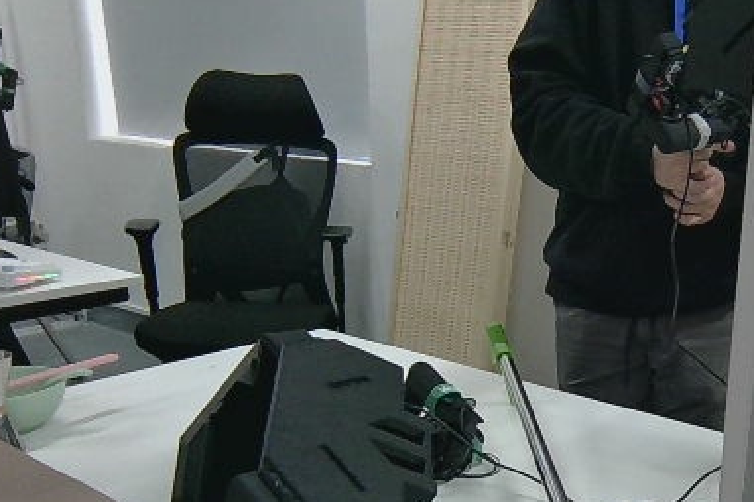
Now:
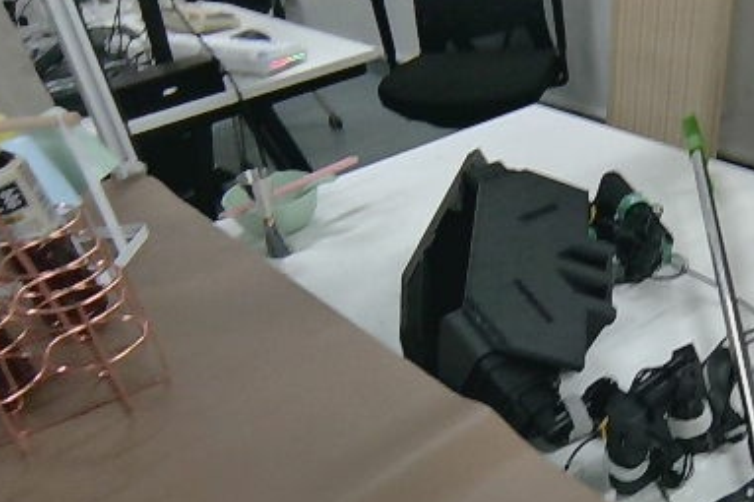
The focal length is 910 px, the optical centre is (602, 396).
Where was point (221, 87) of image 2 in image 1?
out of view
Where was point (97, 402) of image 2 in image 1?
out of view
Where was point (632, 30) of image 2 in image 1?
[414, 288]
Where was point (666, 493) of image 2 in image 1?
out of view
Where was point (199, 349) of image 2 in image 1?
out of view
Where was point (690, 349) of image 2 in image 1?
out of view
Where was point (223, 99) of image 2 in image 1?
out of view
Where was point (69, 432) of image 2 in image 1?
out of view
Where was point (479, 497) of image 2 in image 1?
out of view
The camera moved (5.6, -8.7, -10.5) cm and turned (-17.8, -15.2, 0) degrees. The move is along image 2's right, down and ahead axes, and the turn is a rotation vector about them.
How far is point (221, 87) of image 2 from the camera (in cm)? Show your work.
Match in image 1: out of view, so can't triangulate
Estimated depth ≈ 191.8 cm
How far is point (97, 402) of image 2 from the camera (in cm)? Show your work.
Match in image 1: out of view, so can't triangulate
Estimated depth ≈ 82.5 cm
